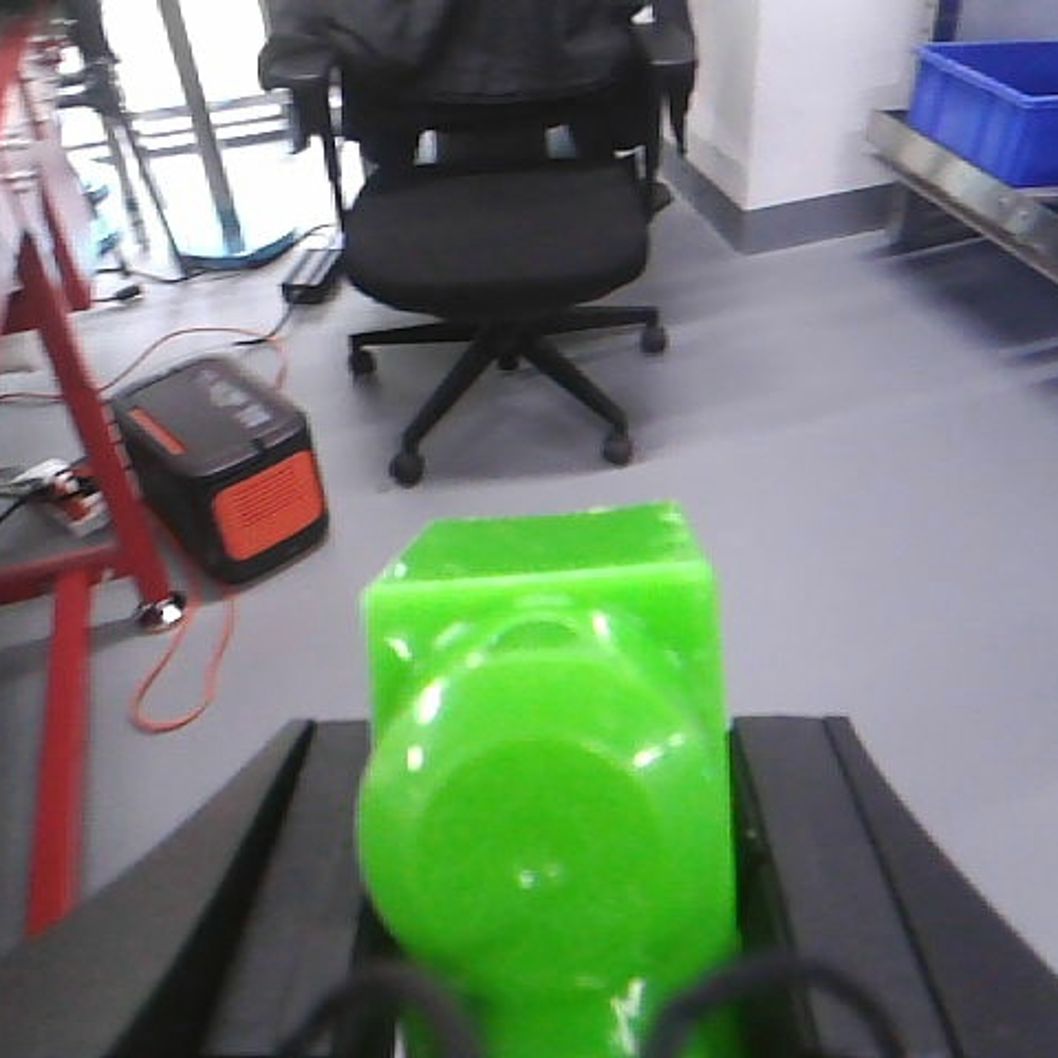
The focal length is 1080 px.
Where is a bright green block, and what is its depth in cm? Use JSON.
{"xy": [547, 799], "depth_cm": 8.5}
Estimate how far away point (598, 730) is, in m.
0.09
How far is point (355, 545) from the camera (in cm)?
180.2
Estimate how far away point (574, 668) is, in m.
0.09
